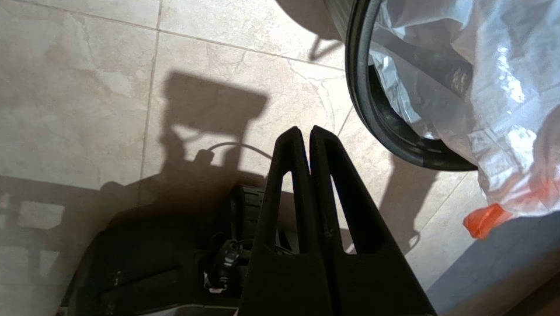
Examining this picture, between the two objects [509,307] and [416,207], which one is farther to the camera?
[509,307]

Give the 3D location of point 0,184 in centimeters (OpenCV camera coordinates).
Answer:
(-44.4, 4.2, 59.0)

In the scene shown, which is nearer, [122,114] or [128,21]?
[128,21]

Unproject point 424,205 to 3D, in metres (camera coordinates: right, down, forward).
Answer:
(0.297, 0.098, 0.789)

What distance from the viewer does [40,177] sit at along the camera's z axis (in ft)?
1.946

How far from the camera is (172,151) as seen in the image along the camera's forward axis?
60.1 cm

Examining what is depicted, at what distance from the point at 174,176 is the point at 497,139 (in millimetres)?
515

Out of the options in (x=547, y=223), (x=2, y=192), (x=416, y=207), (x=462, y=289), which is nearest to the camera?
(x=2, y=192)

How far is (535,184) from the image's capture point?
0.218 m

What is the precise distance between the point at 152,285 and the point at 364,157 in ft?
1.310

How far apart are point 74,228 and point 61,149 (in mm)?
184

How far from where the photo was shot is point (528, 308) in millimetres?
1121

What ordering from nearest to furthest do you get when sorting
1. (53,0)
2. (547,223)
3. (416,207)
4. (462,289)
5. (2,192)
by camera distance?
(53,0) < (2,192) < (416,207) < (547,223) < (462,289)

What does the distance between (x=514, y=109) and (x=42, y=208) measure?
2.264 feet

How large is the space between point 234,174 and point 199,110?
0.468 ft

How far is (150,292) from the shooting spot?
46.6 cm

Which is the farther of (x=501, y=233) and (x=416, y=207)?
(x=501, y=233)

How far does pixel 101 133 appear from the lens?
558 mm

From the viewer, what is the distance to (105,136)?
0.562 metres

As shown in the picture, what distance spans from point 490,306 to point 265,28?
1097mm

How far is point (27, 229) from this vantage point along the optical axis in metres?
0.660

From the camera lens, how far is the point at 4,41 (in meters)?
0.455

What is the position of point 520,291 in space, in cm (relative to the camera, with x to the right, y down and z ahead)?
(68.8, 38.3, 110.0)
